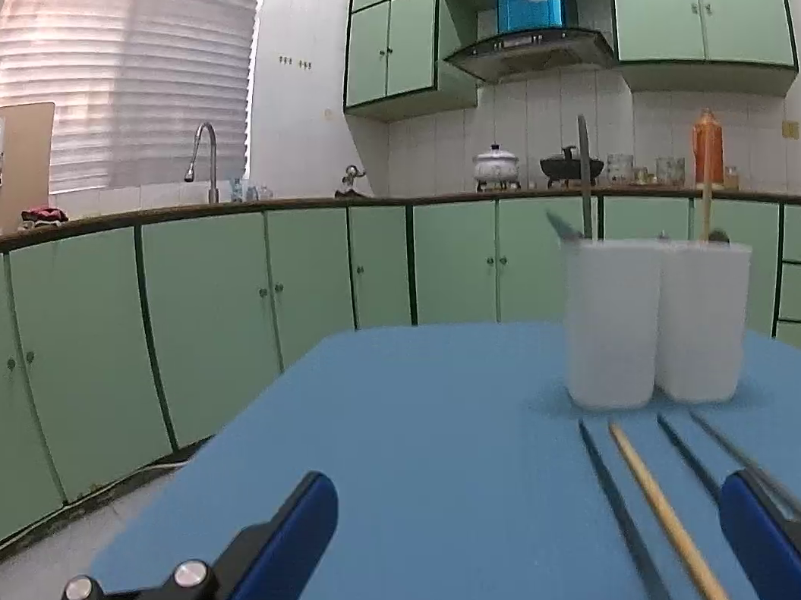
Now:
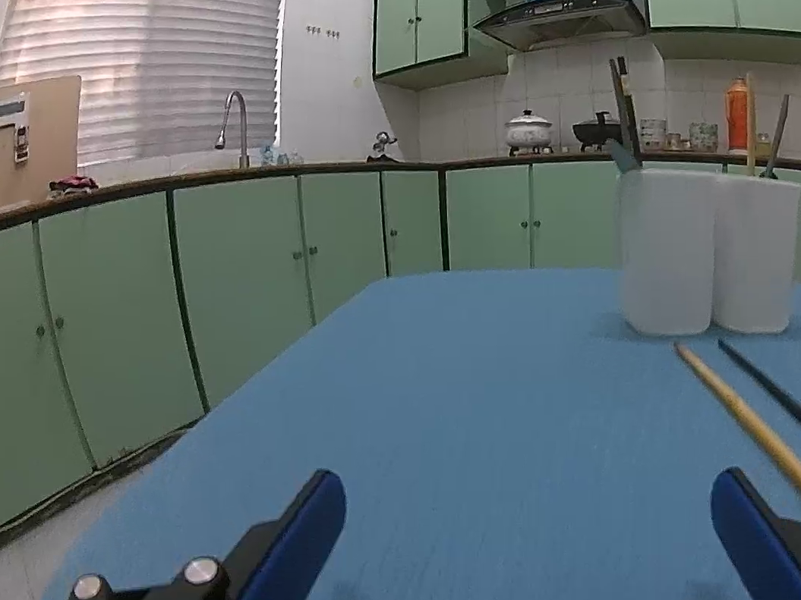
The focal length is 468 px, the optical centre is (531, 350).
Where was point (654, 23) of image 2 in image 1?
[623, 56]
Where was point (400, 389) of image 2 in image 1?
[338, 474]
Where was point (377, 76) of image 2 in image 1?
[348, 108]
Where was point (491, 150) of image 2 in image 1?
[459, 185]
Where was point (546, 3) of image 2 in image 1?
[515, 36]
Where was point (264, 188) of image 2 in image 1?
[232, 224]
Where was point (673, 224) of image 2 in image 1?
[614, 297]
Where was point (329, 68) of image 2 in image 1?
[300, 100]
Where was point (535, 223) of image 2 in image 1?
[501, 260]
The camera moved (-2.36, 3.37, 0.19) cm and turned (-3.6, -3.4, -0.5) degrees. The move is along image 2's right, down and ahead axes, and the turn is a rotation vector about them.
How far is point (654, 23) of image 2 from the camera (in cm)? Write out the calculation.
In image 1: (623, 56)
Lens distortion: too large to triangulate
Depth ≈ 160.3 cm
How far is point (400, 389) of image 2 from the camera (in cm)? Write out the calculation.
In image 1: (338, 474)
Lens distortion: too large to triangulate
Depth ≈ 25.9 cm
